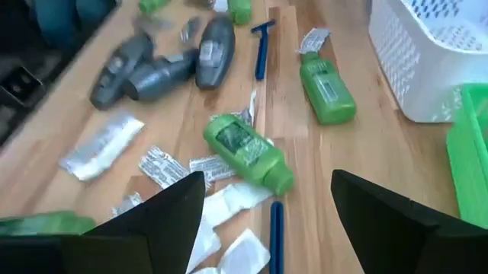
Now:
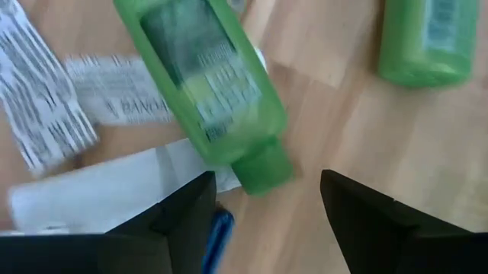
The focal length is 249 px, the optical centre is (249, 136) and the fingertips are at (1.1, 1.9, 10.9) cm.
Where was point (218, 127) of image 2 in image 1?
[253, 163]
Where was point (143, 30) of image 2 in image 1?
[217, 140]
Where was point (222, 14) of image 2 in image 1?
[244, 126]
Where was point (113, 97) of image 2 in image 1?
[208, 170]
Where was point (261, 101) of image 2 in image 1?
[268, 150]
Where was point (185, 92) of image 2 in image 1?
[237, 155]
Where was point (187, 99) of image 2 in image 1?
[239, 157]
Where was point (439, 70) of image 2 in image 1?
[342, 107]
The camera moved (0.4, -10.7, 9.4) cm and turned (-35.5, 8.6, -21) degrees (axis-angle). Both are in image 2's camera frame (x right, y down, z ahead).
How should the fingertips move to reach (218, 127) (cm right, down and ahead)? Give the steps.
Same point in image 1: (253, 163)
Lens distortion: small
Without the rotation = (253, 163) rotated by (35.5, -8.6, 21) degrees = (233, -9)
Parallax in y = -9 − 127 = -136 px
Pixels from centre = -9 − 136 = -145 px
Depth = (focal length × move down − pixels from centre × move ahead) / parallax = (249 × (-10.7) − (-145) × 9.4) / (-136) = (-2664.3 − (-1363)) / (-136) = -1301.3 / (-136) = 9.6 cm
Right of the camera = (x − centre x) × depth / focal length = (218 − 249) × 9.6 / 249 = -1.2 cm
Down from the camera = (y − centre y) × depth / focal length = (127 − 136) × 9.6 / 249 = -0.3 cm
Offset = (right, down, depth) − fingertips = (-1.2, -0.3, 9.6) − (1.1, 1.9, 10.9) = (-2.3, -2.2, -1.3) cm
Between the fingers? no
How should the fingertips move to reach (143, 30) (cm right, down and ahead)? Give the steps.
Same point in image 1: (217, 140)
Lens distortion: small
Without the rotation = (217, 140) rotated by (35.5, -8.6, 21) degrees = (200, -60)
Parallax in y = -60 − 30 = -90 px
Pixels from centre = -60 − 136 = -196 px
Depth = (focal length × move down − pixels from centre × move ahead) / parallax = (249 × (-10.7) − (-196) × 9.4) / (-90) = (-2664.3 − (-1842.4)) / (-90) = -821.9 / (-90) = 9.1 cm
Right of the camera = (x − centre x) × depth / focal length = (143 − 249) × 9.1 / 249 = -3.9 cm
Down from the camera = (y − centre y) × depth / focal length = (30 − 136) × 9.1 / 249 = -3.9 cm
Offset = (right, down, depth) − fingertips = (-3.9, -3.9, 9.1) − (1.1, 1.9, 10.9) = (-5.0, -5.8, -1.8) cm
Between the fingers? no
